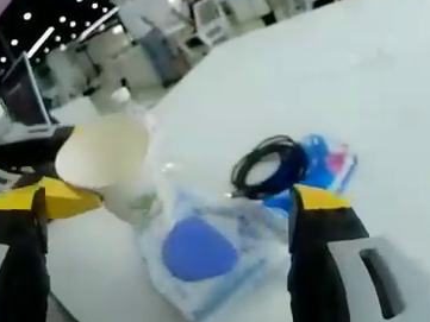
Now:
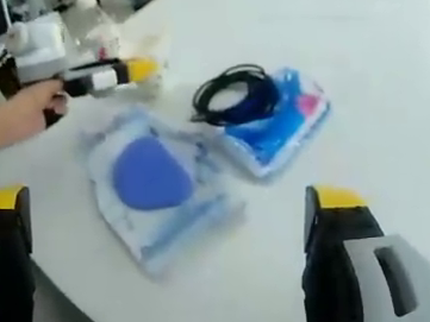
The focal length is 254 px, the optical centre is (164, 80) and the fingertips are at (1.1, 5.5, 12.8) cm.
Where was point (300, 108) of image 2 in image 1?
[329, 167]
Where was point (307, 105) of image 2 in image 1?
[336, 163]
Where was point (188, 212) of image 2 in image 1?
[234, 277]
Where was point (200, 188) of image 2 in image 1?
[244, 255]
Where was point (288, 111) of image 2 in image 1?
[319, 172]
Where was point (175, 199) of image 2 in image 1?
[222, 267]
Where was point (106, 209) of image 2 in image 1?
[159, 283]
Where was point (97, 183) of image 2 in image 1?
[148, 261]
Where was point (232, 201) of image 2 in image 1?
[274, 263]
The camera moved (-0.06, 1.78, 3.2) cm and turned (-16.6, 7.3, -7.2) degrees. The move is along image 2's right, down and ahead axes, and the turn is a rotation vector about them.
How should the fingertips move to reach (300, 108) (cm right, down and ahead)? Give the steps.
Same point in image 1: (329, 167)
Lens distortion: too large to triangulate
Depth ≈ 25.7 cm
Right of the camera ≈ 15.4 cm
Down from the camera ≈ 3.1 cm
From the fingertips = (right, down, depth) - fingertips = (15.4, 3.1, 25.7) - (1.1, 5.5, 12.8) = (14.3, -2.4, 12.9) cm
Would closing now pinch that exact spot? no
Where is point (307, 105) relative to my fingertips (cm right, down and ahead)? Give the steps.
Same point in image 1: (336, 163)
Lens distortion: too large to triangulate
Depth ≈ 25.7 cm
Right of the camera ≈ 16.4 cm
Down from the camera ≈ 2.8 cm
From the fingertips = (right, down, depth) - fingertips = (16.4, 2.8, 25.7) - (1.1, 5.5, 12.8) = (15.3, -2.7, 12.9) cm
Would closing now pinch that exact spot? no
